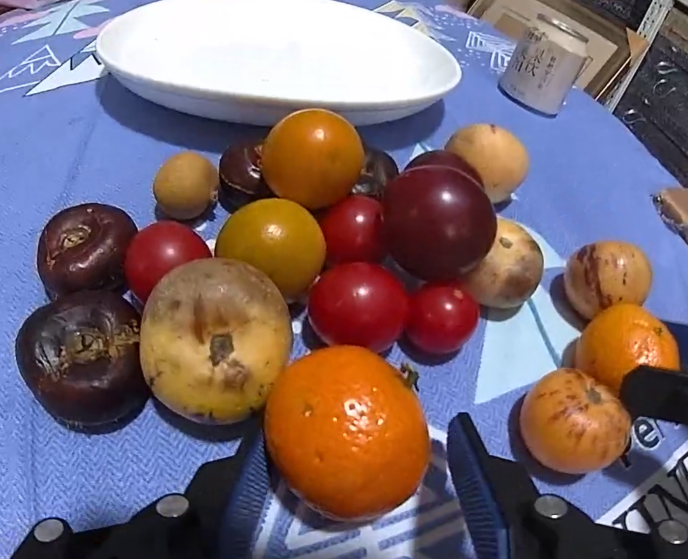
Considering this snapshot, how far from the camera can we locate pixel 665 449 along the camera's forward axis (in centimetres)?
14.1

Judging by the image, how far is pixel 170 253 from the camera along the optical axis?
0.130 m

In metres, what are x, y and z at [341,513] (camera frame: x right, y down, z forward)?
(-0.001, 0.055, 0.092)

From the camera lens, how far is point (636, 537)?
58 mm

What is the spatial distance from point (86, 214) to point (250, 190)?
67 mm

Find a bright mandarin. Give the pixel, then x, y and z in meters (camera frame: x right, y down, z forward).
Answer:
(346,431), at (0.000, 0.033, 0.089)

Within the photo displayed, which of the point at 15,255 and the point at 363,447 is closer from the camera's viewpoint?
the point at 363,447

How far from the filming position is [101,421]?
0.106m

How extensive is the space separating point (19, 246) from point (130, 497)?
0.392ft

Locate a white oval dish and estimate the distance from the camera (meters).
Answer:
(276,56), 0.294 meters

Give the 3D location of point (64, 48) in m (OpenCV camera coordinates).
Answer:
(-0.247, -0.210, 0.282)

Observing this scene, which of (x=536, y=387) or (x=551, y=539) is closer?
(x=551, y=539)

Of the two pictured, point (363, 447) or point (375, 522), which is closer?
point (363, 447)

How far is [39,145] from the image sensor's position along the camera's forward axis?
0.631 feet

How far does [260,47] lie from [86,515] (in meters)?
0.325

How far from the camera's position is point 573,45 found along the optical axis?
300 millimetres

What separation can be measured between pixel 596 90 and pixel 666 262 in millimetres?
1029

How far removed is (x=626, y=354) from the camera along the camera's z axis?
13.4cm

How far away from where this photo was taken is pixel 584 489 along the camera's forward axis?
0.419 ft
